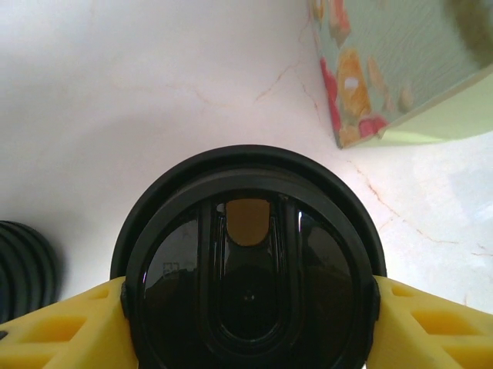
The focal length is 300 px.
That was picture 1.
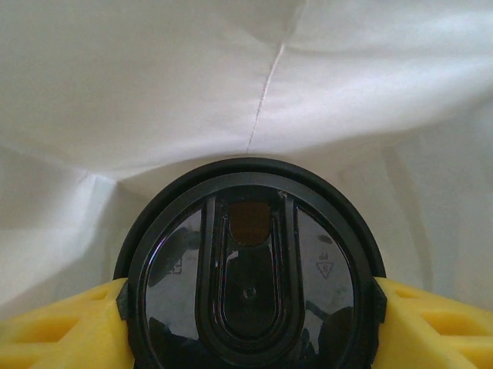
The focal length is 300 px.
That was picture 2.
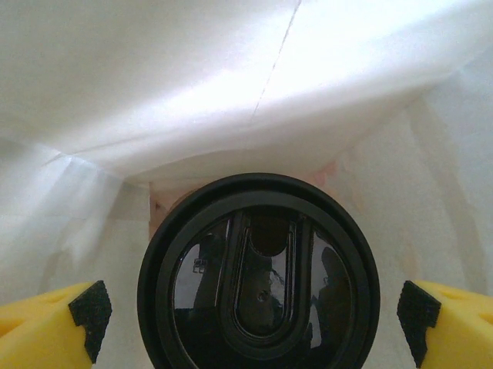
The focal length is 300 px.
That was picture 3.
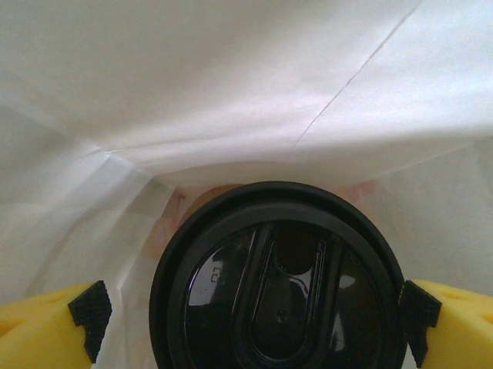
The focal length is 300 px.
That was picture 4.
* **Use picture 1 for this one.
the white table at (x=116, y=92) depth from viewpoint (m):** 0.231
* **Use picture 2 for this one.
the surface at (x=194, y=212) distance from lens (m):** 0.091
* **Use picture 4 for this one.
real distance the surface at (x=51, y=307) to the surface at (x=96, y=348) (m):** 0.024
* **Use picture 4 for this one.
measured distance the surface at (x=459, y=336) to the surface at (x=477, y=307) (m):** 0.009
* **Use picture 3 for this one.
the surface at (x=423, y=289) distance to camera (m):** 0.081
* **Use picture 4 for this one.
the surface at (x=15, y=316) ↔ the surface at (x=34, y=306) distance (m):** 0.004
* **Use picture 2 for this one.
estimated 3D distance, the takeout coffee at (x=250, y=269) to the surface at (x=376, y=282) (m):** 0.036
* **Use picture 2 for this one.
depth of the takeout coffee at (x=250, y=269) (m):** 0.089
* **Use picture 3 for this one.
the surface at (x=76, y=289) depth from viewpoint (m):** 0.085
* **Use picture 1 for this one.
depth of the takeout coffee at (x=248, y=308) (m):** 0.083
